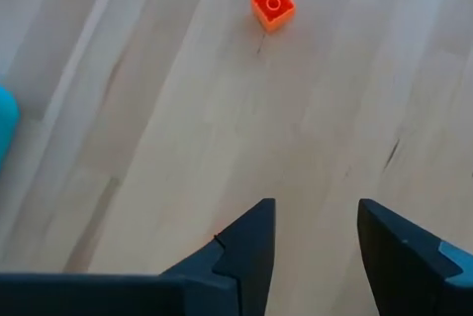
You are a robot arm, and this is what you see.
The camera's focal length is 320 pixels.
Left or right: which lateral move takes the gripper away from the small orange block at (x=272, y=1)? Answer: Right.
For the gripper to reach the small orange block at (x=272, y=1), is the correct image-space direction down or up? Answer: Up.
